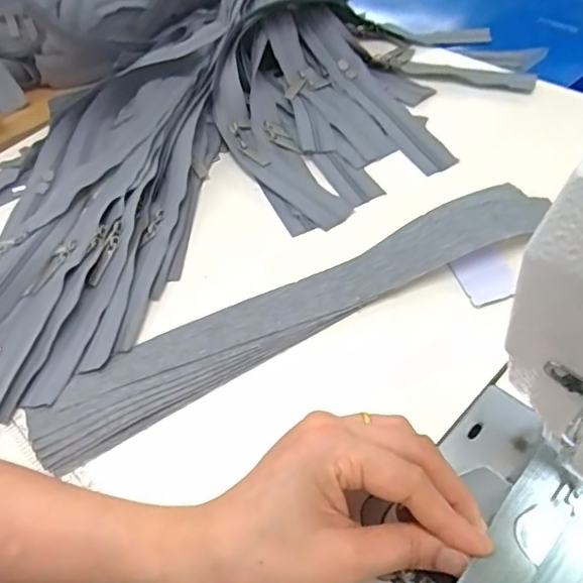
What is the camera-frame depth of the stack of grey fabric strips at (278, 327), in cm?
37.7
